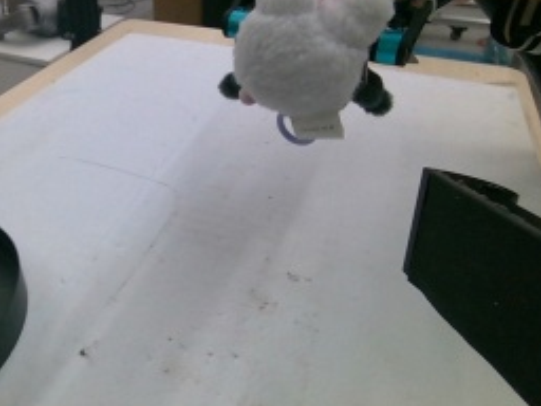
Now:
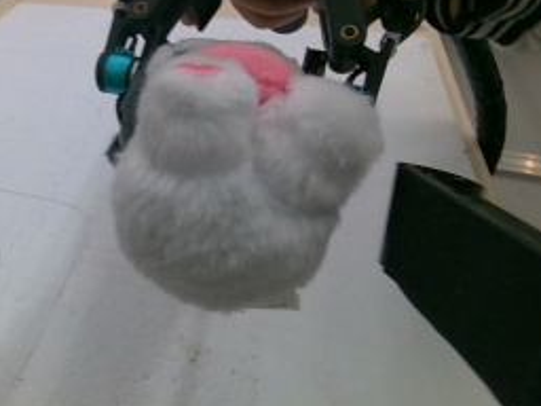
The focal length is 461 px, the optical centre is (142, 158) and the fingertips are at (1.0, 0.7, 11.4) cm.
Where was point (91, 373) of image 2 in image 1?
[174, 304]
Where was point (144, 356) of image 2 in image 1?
[220, 299]
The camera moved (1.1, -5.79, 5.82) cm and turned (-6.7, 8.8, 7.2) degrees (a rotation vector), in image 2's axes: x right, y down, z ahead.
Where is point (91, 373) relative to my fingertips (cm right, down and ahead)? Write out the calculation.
Same point in image 1: (174, 304)
Lens distortion: small
Corrected for the turn = (174, 304) rotated by (6.7, -8.8, -7.2) degrees = (117, 246)
Parallax in y = 246 − 373 = -127 px
Pixels from centre = 246 − 158 = 88 px
Depth = (focal length × move down − pixels from centre × move ahead) / parallax = (461 × (-5.79) − 88 × 5.82) / (-127) = (-2669.19 − 512.16) / (-127) = -3181.35 / (-127) = 25.1 cm
Right of the camera = (x − centre x) × depth / focal length = (91 − 142) × 25.1 / 461 = -2.8 cm
Down from the camera = (y − centre y) × depth / focal length = (373 − 158) × 25.1 / 461 = 11.7 cm
Offset = (right, down, depth) − fingertips = (-2.8, 11.7, 25.1) − (1.0, 0.7, 11.4) = (-3.8, 11.0, 13.7) cm
Between the fingers? no
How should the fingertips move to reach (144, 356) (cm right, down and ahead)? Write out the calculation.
Same point in image 1: (220, 299)
Lens distortion: small
Corrected for the turn = (220, 299) rotated by (6.7, -8.8, -7.2) degrees = (160, 234)
Parallax in y = 234 − 356 = -122 px
Pixels from centre = 234 − 158 = 76 px
Depth = (focal length × move down − pixels from centre × move ahead) / parallax = (461 × (-5.79) − 76 × 5.82) / (-122) = (-2669.19 − 442.32) / (-122) = -3111.51 / (-122) = 25.5 cm
Right of the camera = (x − centre x) × depth / focal length = (144 − 142) × 25.5 / 461 = 0.1 cm
Down from the camera = (y − centre y) × depth / focal length = (356 − 158) × 25.5 / 461 = 11.0 cm
Offset = (right, down, depth) − fingertips = (0.1, 11.0, 25.5) − (1.0, 0.7, 11.4) = (-0.9, 10.3, 14.1) cm
Between the fingers? no
